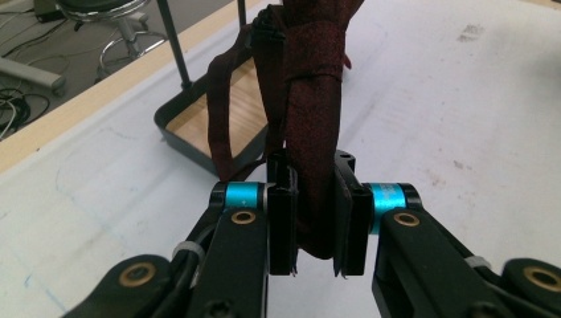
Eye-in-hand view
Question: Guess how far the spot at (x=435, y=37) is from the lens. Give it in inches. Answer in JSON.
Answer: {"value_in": 15.3}

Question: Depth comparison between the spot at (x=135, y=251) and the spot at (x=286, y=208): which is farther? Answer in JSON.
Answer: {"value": "spot at (x=135, y=251)"}

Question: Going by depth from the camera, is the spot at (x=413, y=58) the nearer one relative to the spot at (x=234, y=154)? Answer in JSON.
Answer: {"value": false}

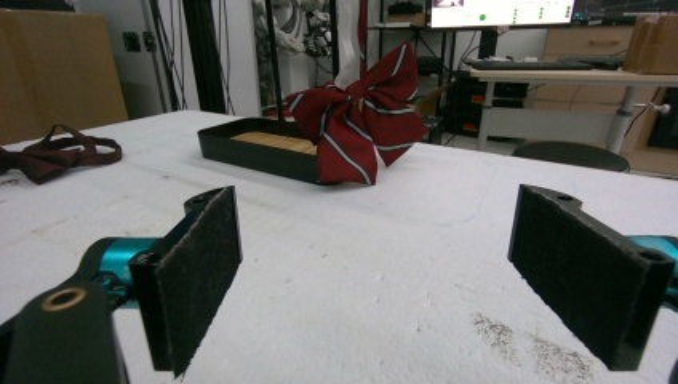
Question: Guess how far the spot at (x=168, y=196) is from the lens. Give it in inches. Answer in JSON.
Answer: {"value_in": 12.6}

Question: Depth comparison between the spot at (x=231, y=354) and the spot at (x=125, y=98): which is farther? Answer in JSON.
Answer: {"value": "spot at (x=125, y=98)"}

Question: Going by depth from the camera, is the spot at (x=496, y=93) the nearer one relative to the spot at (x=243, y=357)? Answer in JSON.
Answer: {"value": false}

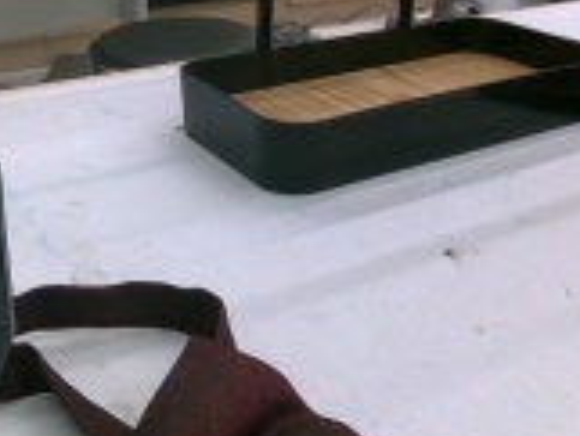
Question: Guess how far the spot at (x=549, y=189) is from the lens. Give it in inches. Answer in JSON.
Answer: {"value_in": 12.5}

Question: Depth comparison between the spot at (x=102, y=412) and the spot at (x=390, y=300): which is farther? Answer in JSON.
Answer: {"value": "spot at (x=390, y=300)"}

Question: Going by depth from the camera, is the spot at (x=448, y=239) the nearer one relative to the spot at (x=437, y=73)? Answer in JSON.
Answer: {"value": true}

